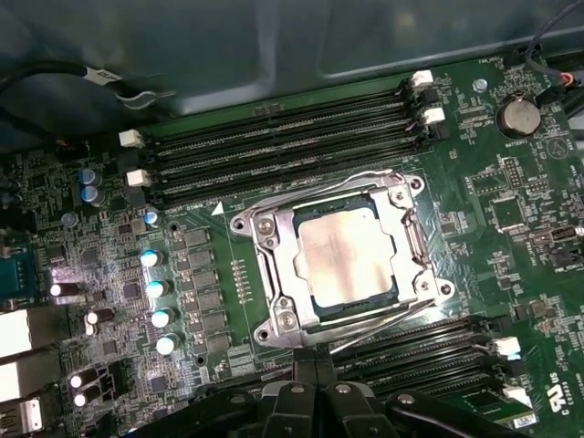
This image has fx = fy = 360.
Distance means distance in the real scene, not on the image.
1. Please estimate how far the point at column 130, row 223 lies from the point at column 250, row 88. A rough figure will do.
0.09m
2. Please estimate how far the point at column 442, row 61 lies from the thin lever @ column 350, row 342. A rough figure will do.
0.16m
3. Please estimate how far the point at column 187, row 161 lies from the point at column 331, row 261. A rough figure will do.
0.09m
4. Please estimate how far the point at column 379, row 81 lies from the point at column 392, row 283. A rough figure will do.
0.11m
